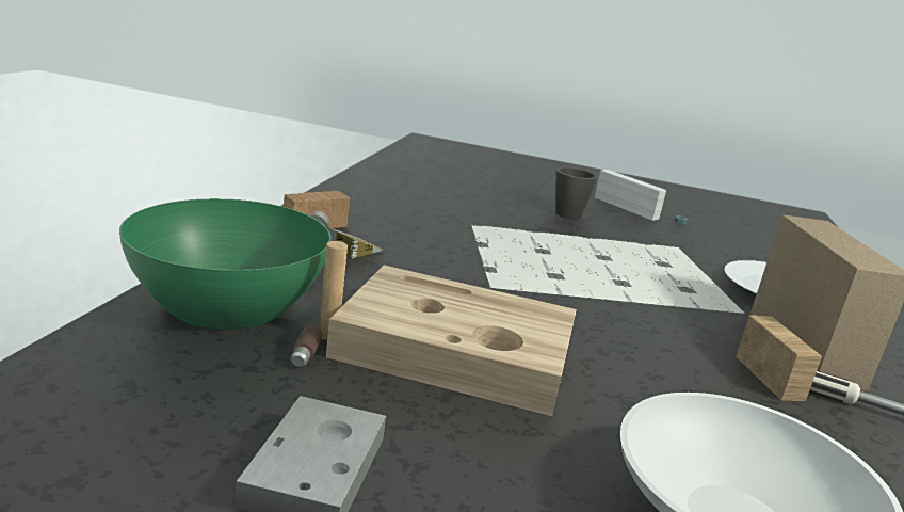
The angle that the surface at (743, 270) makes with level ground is 23°.
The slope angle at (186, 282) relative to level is 76°.
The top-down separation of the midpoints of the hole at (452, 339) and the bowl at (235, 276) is 223 millimetres.
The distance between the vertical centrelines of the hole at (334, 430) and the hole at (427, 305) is 185 millimetres.
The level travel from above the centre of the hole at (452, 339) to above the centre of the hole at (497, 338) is 39 millimetres.
